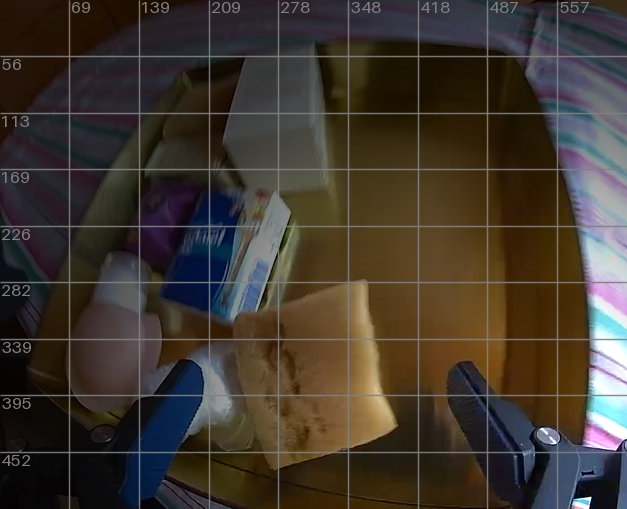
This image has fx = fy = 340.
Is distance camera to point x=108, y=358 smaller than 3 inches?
no
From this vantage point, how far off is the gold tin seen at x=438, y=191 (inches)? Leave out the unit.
7.8
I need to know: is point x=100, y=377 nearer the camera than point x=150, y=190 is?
yes
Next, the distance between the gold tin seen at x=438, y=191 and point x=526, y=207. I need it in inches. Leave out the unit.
2.2
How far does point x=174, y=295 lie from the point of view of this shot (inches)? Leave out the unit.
6.7
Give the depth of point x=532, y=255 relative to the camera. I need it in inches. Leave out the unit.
6.2
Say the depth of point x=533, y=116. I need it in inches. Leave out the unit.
6.2
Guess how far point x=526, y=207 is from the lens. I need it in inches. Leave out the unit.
6.8
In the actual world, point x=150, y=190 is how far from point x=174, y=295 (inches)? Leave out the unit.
3.4
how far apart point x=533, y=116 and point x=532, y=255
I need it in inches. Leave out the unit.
3.2
